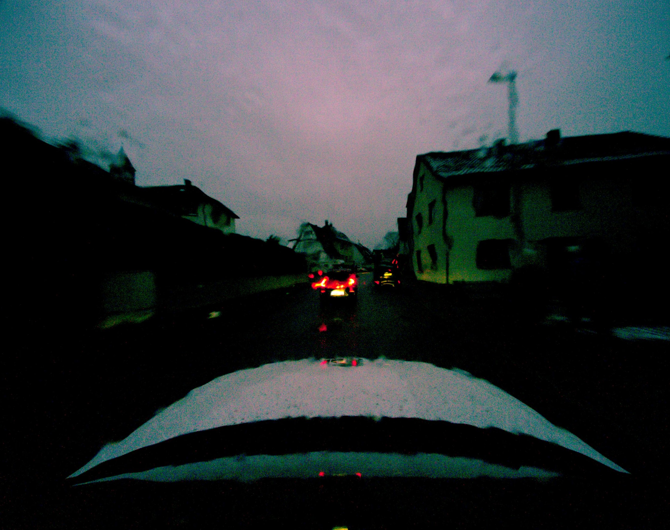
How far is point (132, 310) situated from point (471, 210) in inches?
564

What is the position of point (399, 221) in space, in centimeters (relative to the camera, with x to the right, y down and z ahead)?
(1184, -823, 4982)

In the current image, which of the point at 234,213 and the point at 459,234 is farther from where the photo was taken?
the point at 234,213

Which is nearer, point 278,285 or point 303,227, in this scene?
point 278,285

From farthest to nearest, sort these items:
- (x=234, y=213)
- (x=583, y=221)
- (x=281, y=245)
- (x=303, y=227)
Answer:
1. (x=303, y=227)
2. (x=234, y=213)
3. (x=281, y=245)
4. (x=583, y=221)

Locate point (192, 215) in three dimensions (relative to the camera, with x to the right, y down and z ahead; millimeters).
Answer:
(-16985, -5523, 28989)

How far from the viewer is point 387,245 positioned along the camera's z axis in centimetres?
4162

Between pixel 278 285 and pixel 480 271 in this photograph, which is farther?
pixel 278 285

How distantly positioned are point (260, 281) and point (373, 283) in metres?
7.29

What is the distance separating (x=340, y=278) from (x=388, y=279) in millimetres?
7733

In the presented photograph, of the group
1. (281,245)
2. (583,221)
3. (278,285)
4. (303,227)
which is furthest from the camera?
(303,227)

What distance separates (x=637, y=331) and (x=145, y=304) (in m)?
11.5

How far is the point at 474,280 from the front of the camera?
503 inches

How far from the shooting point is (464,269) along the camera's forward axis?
12888mm

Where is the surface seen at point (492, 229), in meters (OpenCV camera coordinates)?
(7.73, -1.70, 12.66)

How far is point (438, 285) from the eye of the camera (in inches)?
550

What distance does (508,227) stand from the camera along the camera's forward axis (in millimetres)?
12529

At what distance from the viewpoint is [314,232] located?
5227cm

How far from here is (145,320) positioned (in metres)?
7.10

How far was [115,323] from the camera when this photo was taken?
20.7ft

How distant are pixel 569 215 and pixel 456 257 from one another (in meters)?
5.43

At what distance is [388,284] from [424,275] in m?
2.82

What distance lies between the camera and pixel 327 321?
9.52 m
